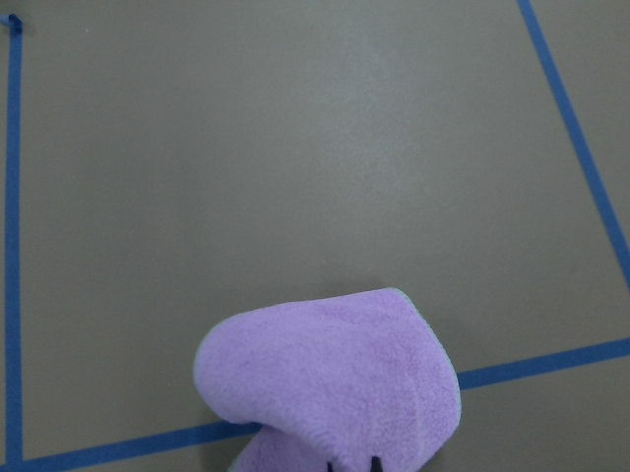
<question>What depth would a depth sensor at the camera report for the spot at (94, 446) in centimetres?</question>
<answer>Maybe 26.8 centimetres.</answer>
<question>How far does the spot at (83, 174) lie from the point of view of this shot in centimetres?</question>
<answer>Depth: 32.0 centimetres.</answer>
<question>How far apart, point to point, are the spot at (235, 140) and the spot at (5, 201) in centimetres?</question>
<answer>About 16.5 centimetres apart.</answer>
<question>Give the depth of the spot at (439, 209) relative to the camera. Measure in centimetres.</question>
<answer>30.6 centimetres.</answer>
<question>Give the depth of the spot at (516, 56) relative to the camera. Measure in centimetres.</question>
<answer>It's 34.0 centimetres away.</answer>
